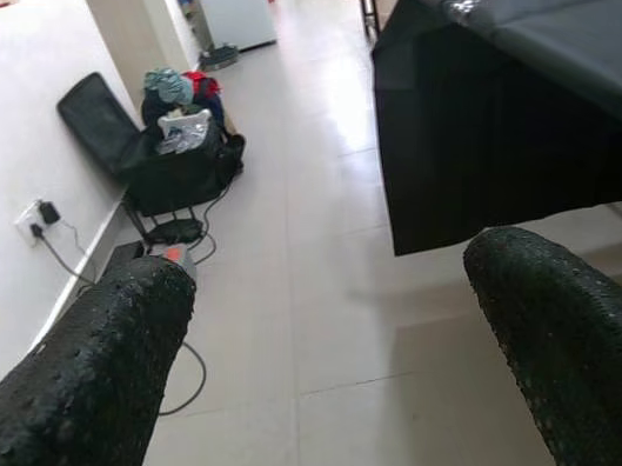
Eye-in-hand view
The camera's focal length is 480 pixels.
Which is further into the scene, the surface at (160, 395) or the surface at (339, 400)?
The surface at (339, 400).

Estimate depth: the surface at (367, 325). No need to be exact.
103 cm.

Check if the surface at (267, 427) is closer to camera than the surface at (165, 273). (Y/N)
N.

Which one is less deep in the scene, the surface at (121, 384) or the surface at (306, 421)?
The surface at (121, 384).

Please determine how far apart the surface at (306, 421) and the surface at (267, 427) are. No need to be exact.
8 cm.

